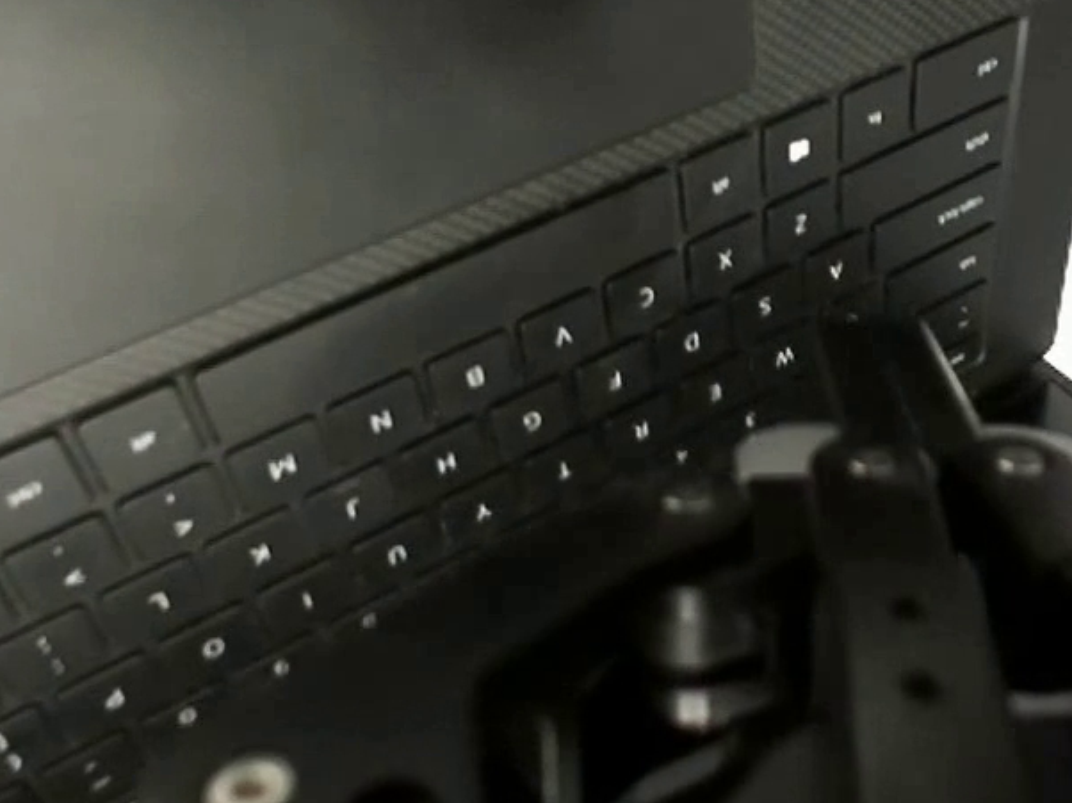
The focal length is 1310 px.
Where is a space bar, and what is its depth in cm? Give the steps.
Pixel: (462, 300)
Endpoints: (209, 412), (675, 206)
Apparent size = √((675 - 209)² + (412 - 206)²) = 510 px
True size ≈ 9.2 cm
Depth = focal length × true size / apparent size = 1310 × 9.2 / 510 = 23.6 cm
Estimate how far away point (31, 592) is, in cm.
21.9
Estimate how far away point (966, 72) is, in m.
0.274
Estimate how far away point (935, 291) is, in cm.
31.2
